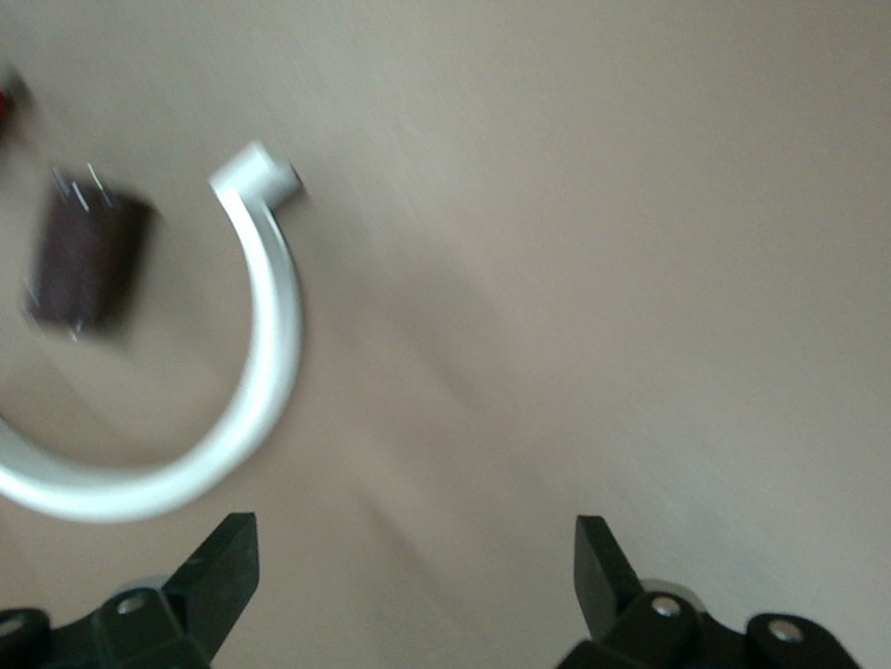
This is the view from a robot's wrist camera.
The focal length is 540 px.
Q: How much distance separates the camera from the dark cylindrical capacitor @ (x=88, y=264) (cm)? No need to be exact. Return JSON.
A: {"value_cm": 21}
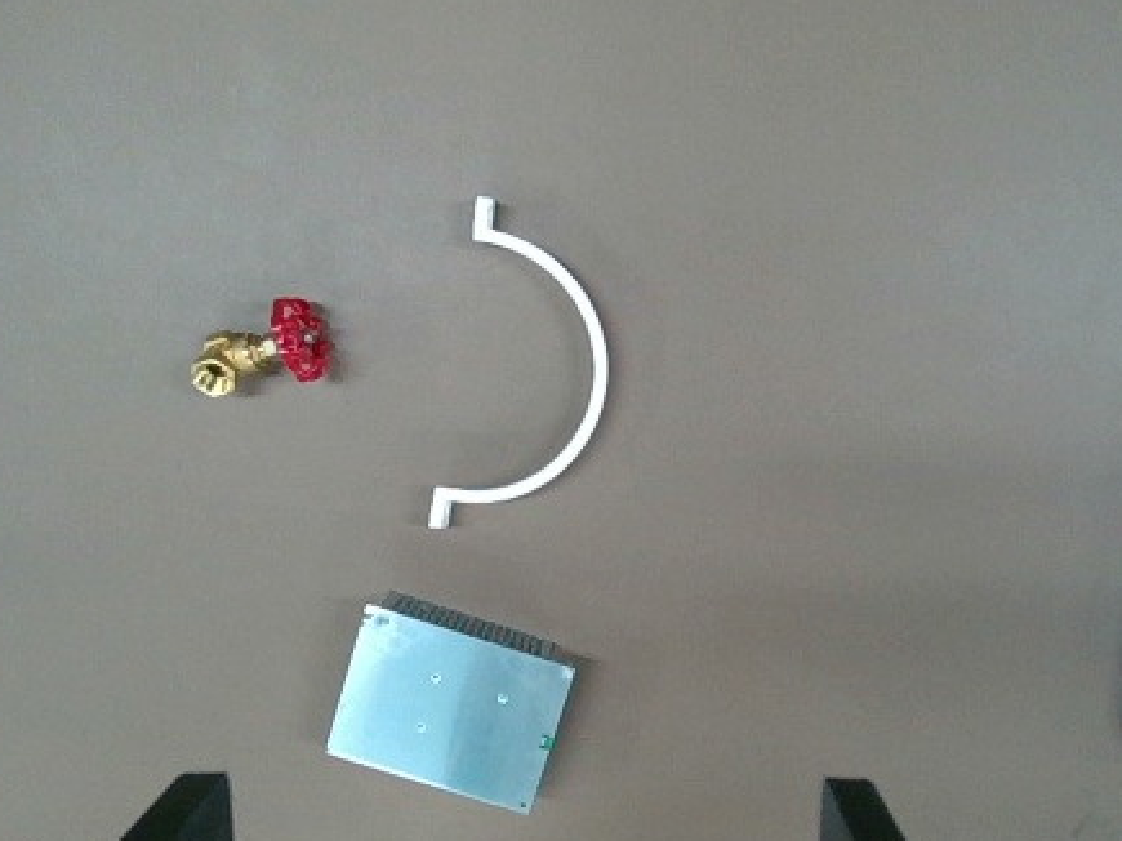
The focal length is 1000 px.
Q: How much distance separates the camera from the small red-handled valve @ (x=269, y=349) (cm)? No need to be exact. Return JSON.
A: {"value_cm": 58}
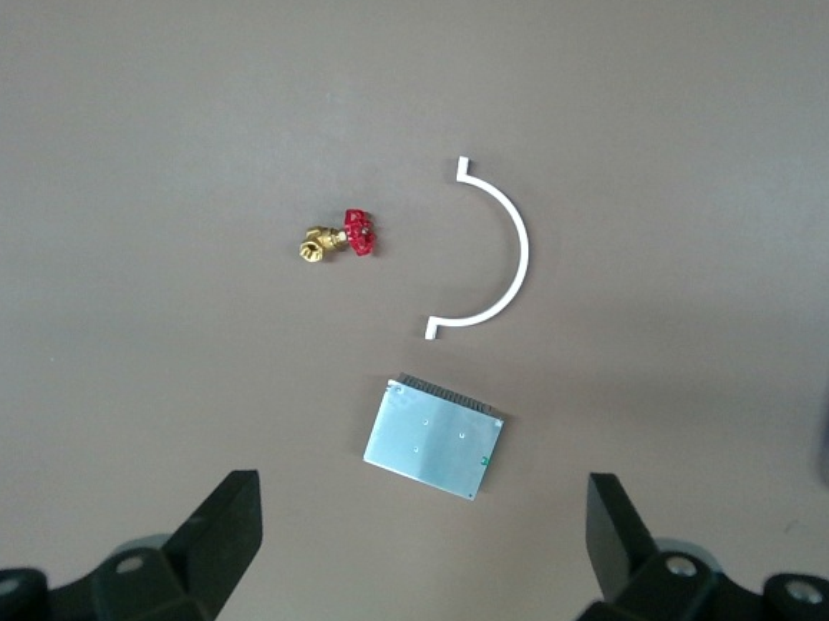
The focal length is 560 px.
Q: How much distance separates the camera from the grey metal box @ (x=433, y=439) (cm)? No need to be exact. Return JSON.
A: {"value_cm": 60}
